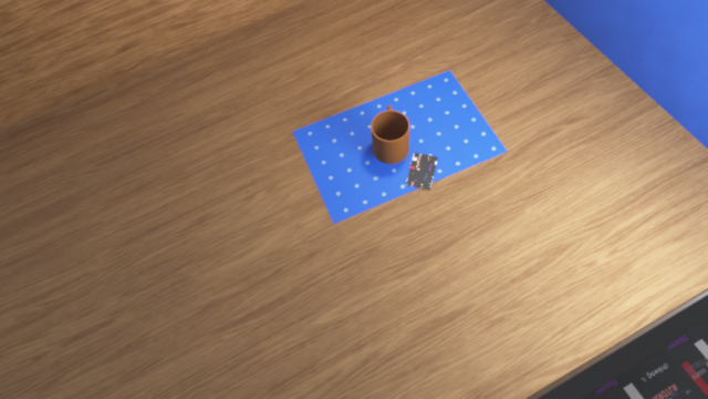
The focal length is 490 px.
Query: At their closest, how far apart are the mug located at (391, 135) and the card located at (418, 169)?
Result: 1.1 centimetres
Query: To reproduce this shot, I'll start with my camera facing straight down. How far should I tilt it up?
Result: 29°
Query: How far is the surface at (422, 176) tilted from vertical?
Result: 90°
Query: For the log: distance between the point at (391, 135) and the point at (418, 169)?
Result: 10.6 centimetres
